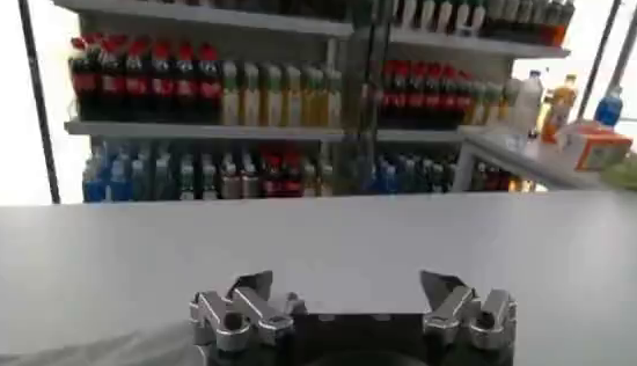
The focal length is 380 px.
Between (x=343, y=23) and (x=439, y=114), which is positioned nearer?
(x=343, y=23)

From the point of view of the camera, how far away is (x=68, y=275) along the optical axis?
1.273 ft

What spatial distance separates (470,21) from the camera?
144.8 cm

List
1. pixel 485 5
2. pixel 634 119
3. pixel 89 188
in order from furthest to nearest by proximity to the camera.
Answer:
1. pixel 634 119
2. pixel 485 5
3. pixel 89 188

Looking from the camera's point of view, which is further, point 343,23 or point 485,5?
point 485,5

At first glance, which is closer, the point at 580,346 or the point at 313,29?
the point at 580,346

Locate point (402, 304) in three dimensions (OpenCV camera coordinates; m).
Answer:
(0.087, 0.126, 0.394)

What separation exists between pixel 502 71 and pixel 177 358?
2.047 m

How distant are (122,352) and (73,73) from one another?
1111 millimetres

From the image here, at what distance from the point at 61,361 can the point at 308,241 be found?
28.6 centimetres

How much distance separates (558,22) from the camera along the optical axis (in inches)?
60.51

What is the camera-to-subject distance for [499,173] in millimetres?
1662

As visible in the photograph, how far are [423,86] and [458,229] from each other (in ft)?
3.308

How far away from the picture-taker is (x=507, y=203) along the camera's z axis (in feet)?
2.267

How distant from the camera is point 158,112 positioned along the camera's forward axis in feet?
4.071

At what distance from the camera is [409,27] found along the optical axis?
139.3 centimetres

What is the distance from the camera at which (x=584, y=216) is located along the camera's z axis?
2.198 feet

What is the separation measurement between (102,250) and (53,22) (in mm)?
1391

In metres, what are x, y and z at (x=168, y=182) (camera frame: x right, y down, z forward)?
(-0.505, -0.002, 1.294)

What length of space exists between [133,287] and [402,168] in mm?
1284

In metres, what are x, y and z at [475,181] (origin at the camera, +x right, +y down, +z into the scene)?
(0.682, -0.007, 1.647)

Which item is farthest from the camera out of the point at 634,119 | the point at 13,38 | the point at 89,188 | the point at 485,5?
the point at 634,119

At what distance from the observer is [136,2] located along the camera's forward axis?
1.100 metres
